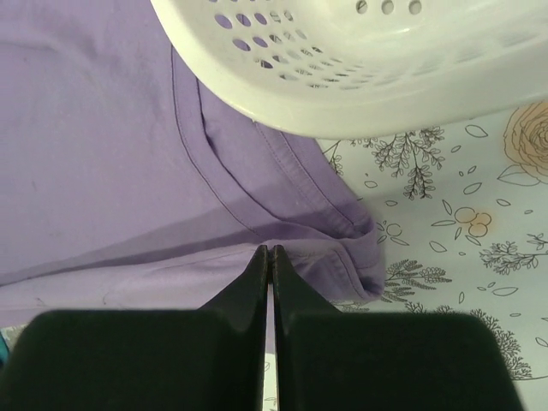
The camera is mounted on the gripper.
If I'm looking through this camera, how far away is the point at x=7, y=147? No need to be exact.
15 in or so.
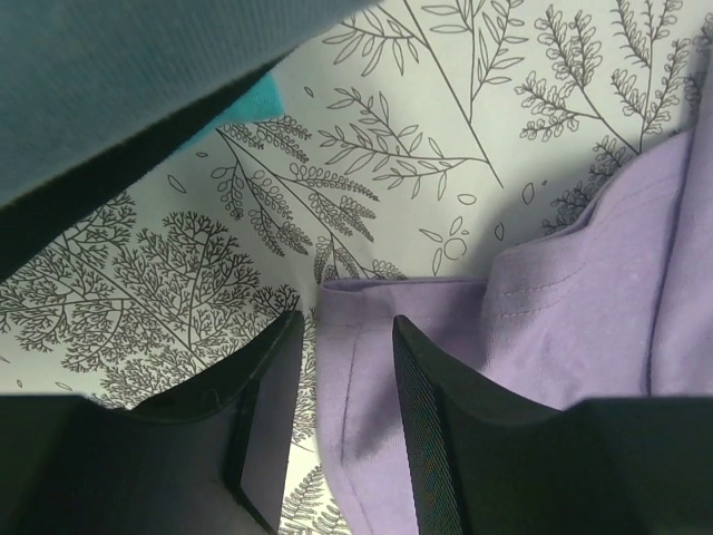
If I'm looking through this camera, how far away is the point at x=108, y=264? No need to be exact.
5 in or so.
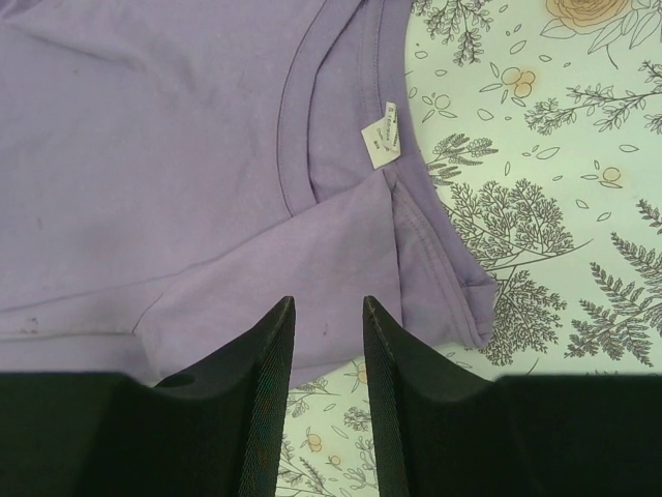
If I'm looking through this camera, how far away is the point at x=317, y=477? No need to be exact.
12 in or so.
